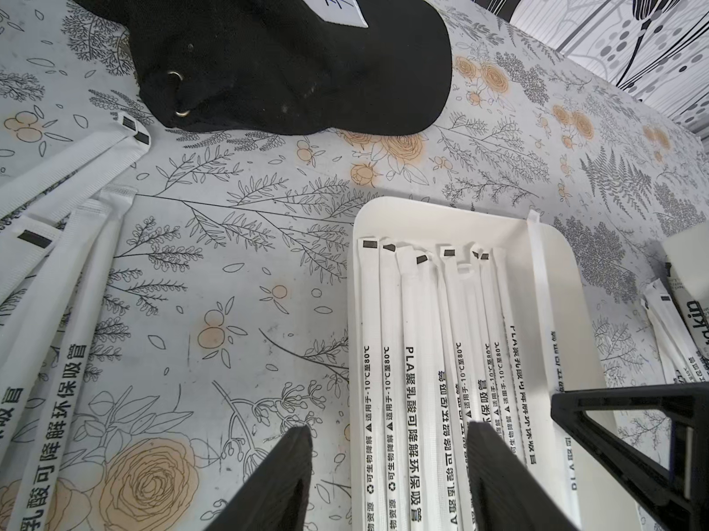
the printed white tube near (x=369, y=244) L-R distance from jaws (cm; positive means right):
-1
TCP to the printed white tube near (x=369, y=244) along tool axis (cm):
13
